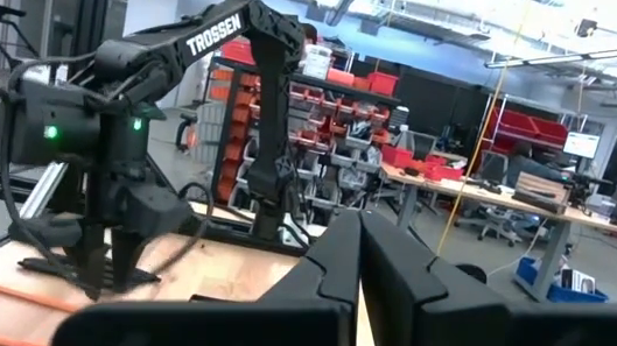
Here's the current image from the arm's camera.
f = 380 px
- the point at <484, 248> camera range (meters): 3.6
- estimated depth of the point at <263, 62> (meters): 0.6
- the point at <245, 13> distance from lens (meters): 0.5
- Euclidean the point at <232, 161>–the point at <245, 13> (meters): 2.2
